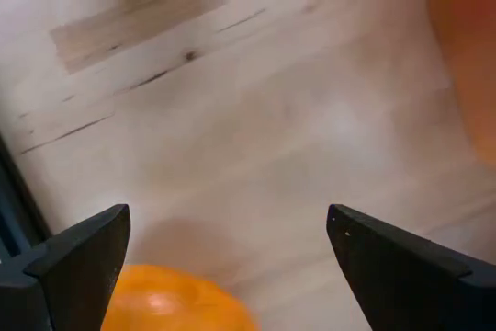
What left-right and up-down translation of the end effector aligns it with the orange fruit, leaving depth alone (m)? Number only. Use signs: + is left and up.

0.032, -0.063

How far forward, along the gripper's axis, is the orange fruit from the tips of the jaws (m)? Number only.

0.026

